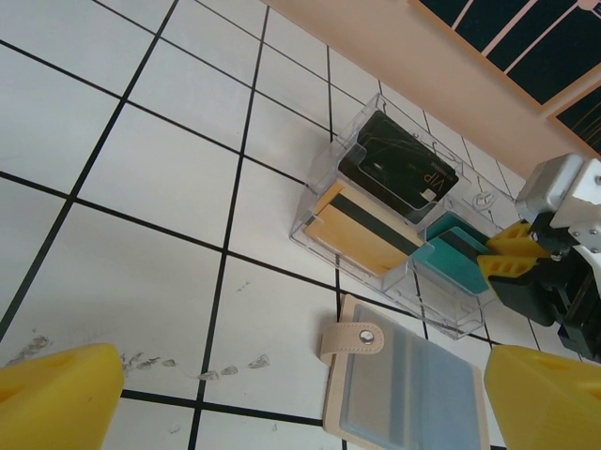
how far behind pixel (592, 216), depth-wise, is pixel (278, 225) (cm)? A rough figure will do. Format: JSON Answer: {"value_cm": 10}
Which has the lower depth value, pixel (145, 22) or pixel (95, 213)? Format: JSON Answer: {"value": "pixel (95, 213)"}
Let me know how far beyond pixel (173, 136) pixel (395, 49) sits along the viewing direction. In cm, please. A rough figure will do. Format: JSON Answer: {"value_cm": 28}
What distance separates pixel (132, 106) from the camera (cm)? A rough figure will do. Format: JSON Answer: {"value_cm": 28}
Tell me the distance between pixel (173, 136) and pixel (278, 225). In cm, please. A rough figure will do. Format: JSON Answer: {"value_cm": 11}
